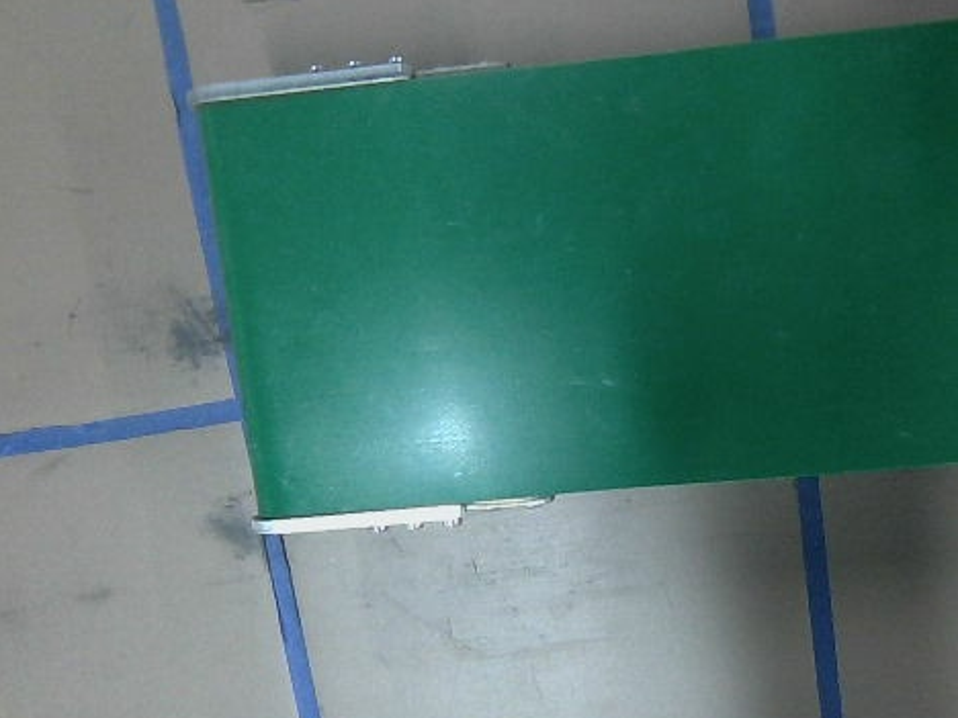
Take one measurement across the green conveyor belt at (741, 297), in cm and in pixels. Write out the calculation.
Actual size ≈ 14.9 cm
Edge pixels: (719, 50), (757, 476)
Apparent size = sqrt((757 - 719)^2 + (476 - 50)^2) = 428 px
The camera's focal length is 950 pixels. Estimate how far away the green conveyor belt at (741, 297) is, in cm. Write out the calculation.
Depth = focal length * actual size / apparent size = 950 * 14.9 / 428 = 33.1 cm
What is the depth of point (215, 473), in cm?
43.0
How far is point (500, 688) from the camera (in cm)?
44.0
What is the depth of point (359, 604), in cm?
43.7
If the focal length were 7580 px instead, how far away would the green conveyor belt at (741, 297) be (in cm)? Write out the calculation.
Depth = focal length * actual size / apparent size = 7580 * 14.9 / 428 = 263.9 cm
